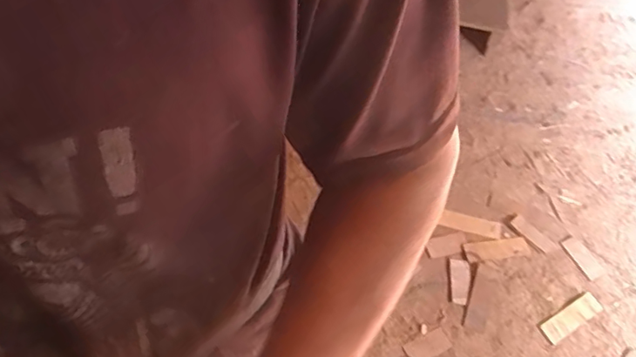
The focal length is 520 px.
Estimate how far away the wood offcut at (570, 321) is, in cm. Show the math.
Endpoints: (545, 336), (596, 299)
Actual size ≈ 17.0 cm
Apparent size = √((596 - 545)² + (336 - 299)²) = 63 px
Distance from the camera = focal length · actual size / apparent size = 520 · 17.0 / 63 = 140.3 cm
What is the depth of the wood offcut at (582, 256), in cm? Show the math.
Endpoints: (567, 238), (599, 277)
Actual size ≈ 14.3 cm
Apparent size = √((599 - 567)² + (277 - 238)²) = 50 px
Distance from the camera = focal length · actual size / apparent size = 520 · 14.3 / 50 = 148.7 cm
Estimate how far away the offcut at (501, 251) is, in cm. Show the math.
Endpoints: (464, 253), (529, 246)
Actual size ≈ 18.9 cm
Apparent size = √((529 - 464)² + (253 - 246)²) = 65 px
Distance from the camera = focal length · actual size / apparent size = 520 · 18.9 / 65 = 151.2 cm
